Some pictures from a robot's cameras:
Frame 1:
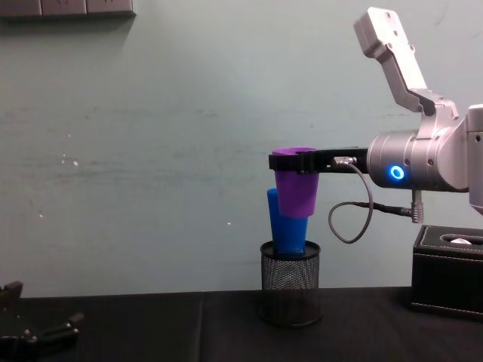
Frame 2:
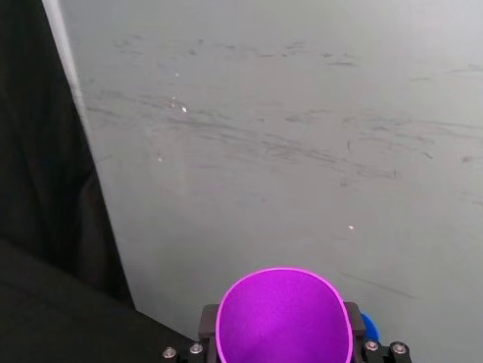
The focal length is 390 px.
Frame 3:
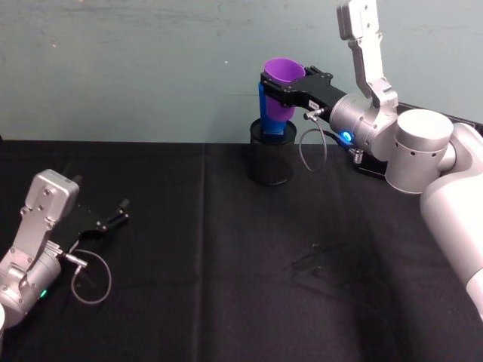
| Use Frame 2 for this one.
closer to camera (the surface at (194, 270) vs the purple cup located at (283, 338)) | The purple cup located at (283, 338). |
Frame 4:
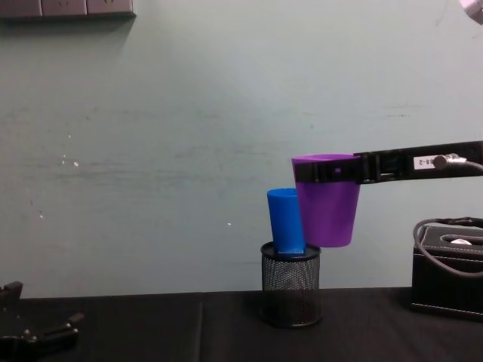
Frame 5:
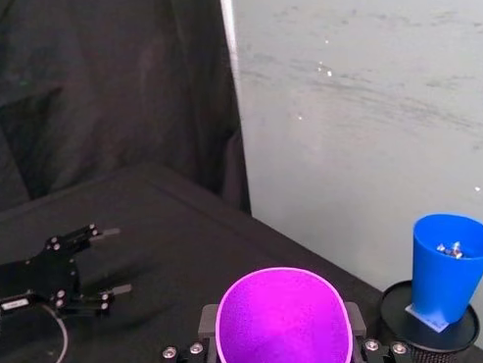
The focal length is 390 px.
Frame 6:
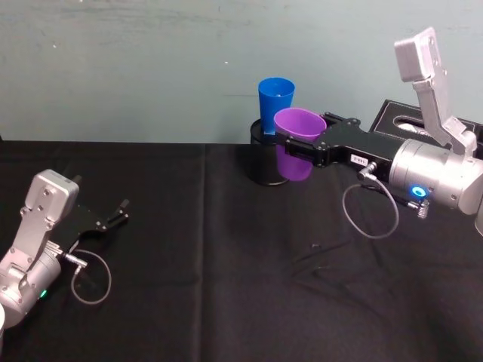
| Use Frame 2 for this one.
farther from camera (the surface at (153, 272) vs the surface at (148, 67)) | The surface at (153, 272). |
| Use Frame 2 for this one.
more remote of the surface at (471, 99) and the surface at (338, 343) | The surface at (471, 99). |
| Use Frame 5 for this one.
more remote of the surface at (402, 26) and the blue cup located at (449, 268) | The surface at (402, 26). |
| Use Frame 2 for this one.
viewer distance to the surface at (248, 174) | 0.654 m. |
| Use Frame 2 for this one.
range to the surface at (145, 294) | 1.049 m. |
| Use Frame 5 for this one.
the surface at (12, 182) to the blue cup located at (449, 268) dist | 0.774 m. |
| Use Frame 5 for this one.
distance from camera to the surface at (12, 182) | 0.763 m. |
